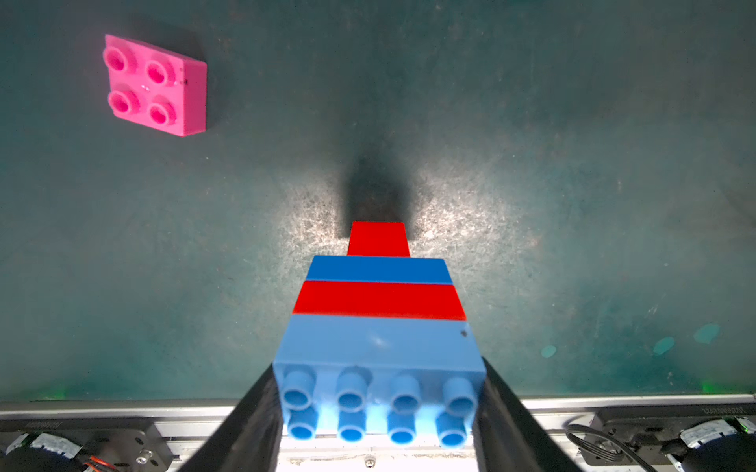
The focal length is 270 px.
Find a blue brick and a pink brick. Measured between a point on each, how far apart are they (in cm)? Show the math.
Blue brick: pixel (329, 268), depth ≈ 10.2 cm
Pink brick: pixel (158, 81), depth ≈ 11.5 cm
Difference in the image plane ≈ 10.7 cm
Depth difference = 11.5 − 10.2 = 1.3 cm
Total distance = √(difference in the image plane² + depth difference²) = √(10.7² + 1.3²) = 10.8 cm
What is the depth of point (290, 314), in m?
0.187
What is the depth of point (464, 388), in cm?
7.0
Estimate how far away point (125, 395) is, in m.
0.227
